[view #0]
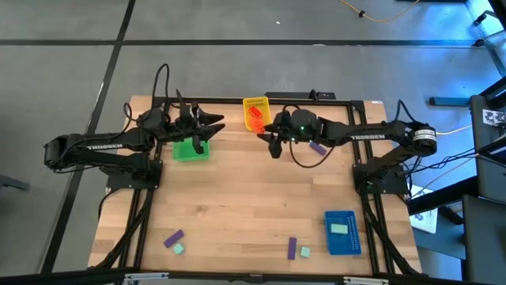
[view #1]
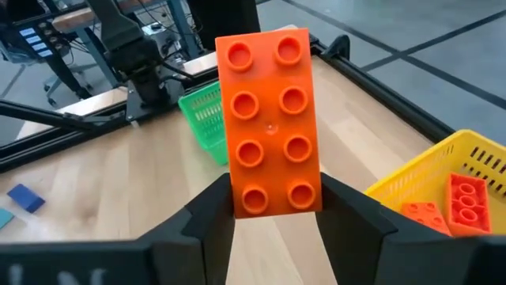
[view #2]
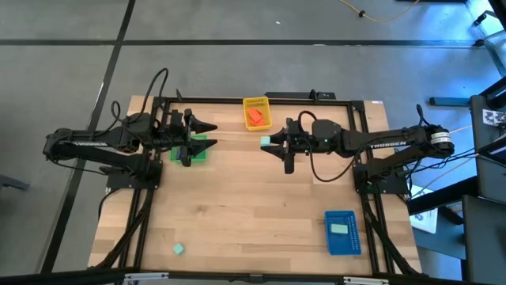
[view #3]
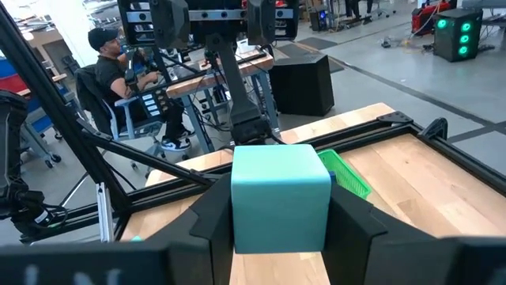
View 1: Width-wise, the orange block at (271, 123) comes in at 3 centimetres.
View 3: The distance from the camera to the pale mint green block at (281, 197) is 8 centimetres.
